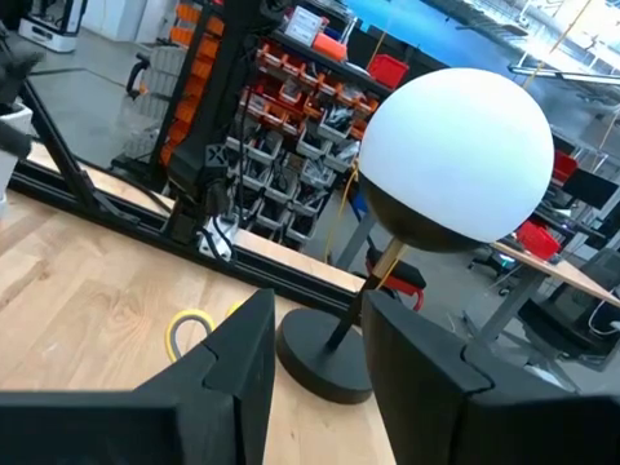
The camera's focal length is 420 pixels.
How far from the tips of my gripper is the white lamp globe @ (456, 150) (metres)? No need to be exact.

0.35 m.

